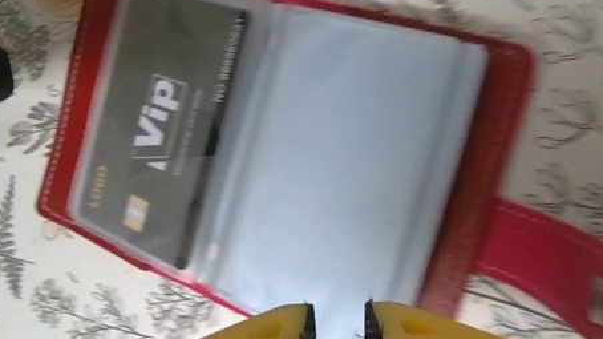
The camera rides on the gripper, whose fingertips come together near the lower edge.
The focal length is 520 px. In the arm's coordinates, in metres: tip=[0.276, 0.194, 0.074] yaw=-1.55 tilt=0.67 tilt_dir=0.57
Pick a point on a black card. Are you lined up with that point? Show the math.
Black card: pixel (158, 112)
Going straight down, the gripper lands at: (409, 280)
Offset right in the image ≈ -0.084 m
Offset up in the image ≈ 0.051 m
Image right, in the arm's axes = (cos(yaw), sin(yaw)) = (cos(-1.55), sin(-1.55)) = (0.021, -1.000)
Image up, in the arm's axes = (-sin(yaw), cos(yaw)) = (1.000, 0.021)
Move = offset right × image right + offset up × image up = -0.084 × (0.021, -1.000) + 0.051 × (1.000, 0.021) = (0.049, 0.085) m
New position = tip + move = (0.276, 0.194) + (0.049, 0.085) = (0.325, 0.279) m
Distance to move = √(0.049² + 0.085²) = 0.098 m
Lined up (within 0.02 m)? 0.098 ≥ 0.02, so no
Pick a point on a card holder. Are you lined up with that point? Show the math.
Card holder: pixel (444, 227)
Going straight down, the gripper lands at: (409, 280)
Offset right in the image ≈ 0.009 m
Offset up in the image ≈ 0.013 m
Image right, in the arm's axes = (cos(yaw), sin(yaw)) = (cos(-1.55), sin(-1.55)) = (0.021, -1.000)
Image up, in the arm's axes = (-sin(yaw), cos(yaw)) = (1.000, 0.021)
Move = offset right × image right + offset up × image up = 0.009 × (0.021, -1.000) + 0.013 × (1.000, 0.021) = (0.013, -0.009) m
New position = tip + move = (0.276, 0.194) + (0.013, -0.009) = (0.289, 0.185) m
Distance to move = √(0.013² + (-0.009)²) = 0.016 m
Lined up (within 0.02 m)? 0.016 < 0.02, so yes
